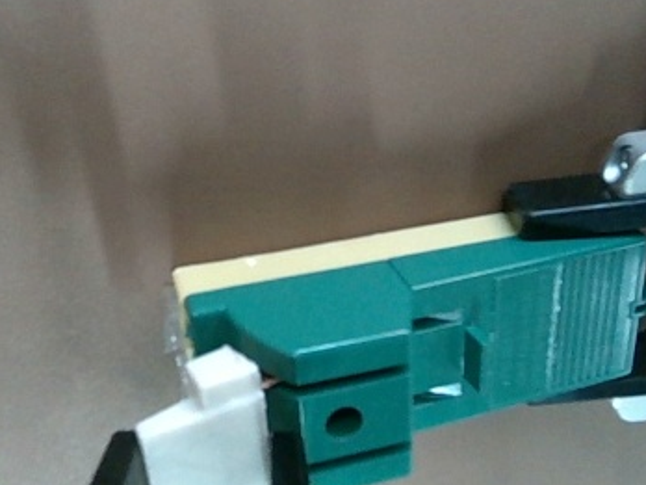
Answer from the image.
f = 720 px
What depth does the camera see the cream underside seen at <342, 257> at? Roughly 0.185 m.
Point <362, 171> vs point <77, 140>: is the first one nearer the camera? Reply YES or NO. NO.
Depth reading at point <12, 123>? Roughly 0.159 m.
